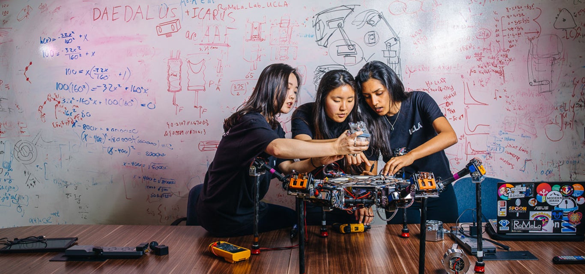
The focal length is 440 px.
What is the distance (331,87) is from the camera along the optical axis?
8.82ft

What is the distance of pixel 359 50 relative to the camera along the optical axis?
361 cm

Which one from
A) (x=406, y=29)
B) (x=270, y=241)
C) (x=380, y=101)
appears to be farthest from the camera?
(x=406, y=29)

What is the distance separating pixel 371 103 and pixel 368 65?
0.81 feet

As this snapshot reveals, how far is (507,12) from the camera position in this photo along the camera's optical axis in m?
3.58

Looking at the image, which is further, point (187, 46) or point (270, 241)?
point (187, 46)

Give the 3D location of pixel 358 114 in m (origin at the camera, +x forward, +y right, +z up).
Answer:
(2.81, 0.42, 0.14)

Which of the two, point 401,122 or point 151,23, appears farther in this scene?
point 151,23

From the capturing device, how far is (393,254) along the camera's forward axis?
1930 mm

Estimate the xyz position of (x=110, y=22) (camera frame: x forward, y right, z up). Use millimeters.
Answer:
(3766, -1557, 977)

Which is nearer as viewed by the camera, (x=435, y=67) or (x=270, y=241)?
(x=270, y=241)

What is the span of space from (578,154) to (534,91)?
637 mm

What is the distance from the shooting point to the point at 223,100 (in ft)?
12.1

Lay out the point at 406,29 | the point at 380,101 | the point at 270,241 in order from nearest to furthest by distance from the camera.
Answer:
the point at 270,241, the point at 380,101, the point at 406,29

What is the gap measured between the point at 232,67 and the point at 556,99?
2668 mm

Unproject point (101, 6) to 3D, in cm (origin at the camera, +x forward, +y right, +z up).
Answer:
(378, -164, 112)

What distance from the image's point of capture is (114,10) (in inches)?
148

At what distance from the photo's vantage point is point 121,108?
378 centimetres

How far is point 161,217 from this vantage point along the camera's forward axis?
3.81 m

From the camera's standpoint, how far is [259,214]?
7.80 feet

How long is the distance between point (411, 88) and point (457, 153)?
2.17 feet

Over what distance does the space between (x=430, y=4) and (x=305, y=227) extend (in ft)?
7.51

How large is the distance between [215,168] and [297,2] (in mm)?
1858
